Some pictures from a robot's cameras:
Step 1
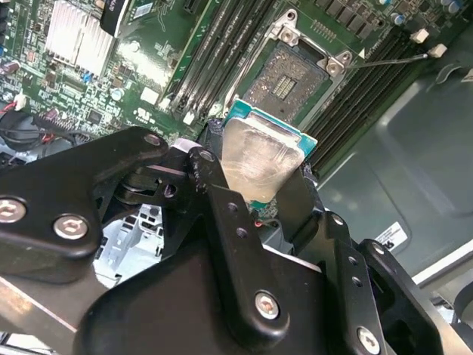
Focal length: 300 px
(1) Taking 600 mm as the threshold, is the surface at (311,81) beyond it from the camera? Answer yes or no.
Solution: No
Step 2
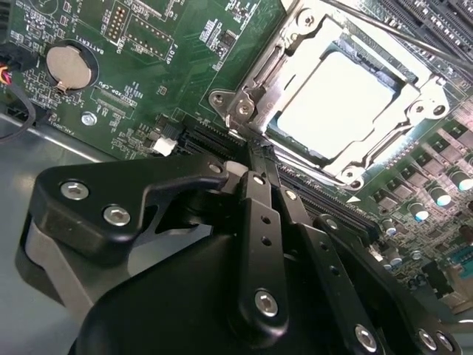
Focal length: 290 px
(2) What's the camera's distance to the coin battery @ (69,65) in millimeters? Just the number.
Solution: 132
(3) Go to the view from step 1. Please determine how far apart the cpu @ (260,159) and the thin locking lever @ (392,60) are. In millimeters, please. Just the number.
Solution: 171
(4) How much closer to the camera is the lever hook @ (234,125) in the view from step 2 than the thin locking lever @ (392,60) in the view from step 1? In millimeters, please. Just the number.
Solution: 91
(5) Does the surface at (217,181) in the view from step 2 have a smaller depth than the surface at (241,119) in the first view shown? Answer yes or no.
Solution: Yes
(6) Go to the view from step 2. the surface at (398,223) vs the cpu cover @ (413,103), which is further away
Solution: surface at (398,223)
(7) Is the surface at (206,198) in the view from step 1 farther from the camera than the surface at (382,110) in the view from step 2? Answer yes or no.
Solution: No
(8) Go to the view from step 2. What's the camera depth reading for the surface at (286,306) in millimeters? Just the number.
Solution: 65
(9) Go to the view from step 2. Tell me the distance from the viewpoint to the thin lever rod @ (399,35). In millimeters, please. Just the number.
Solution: 124
